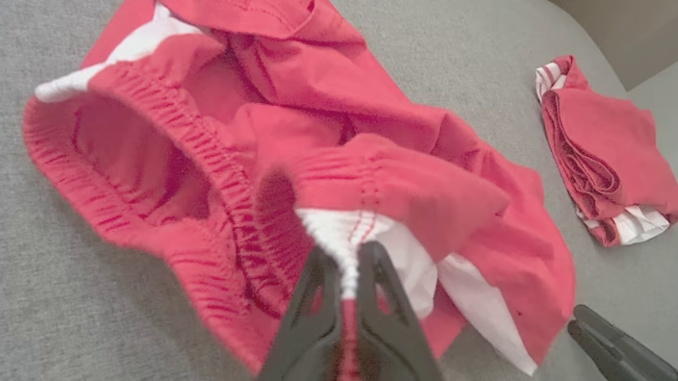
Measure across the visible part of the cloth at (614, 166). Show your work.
Actual size ~ 17.9 cm
Endpoints: (570, 55), (644, 240)
Size in the image = sqrt((644 - 570)**2 + (240 - 55)**2) = 199 px
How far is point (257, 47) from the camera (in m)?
0.219
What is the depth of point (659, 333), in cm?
42.1
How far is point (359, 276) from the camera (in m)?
0.089
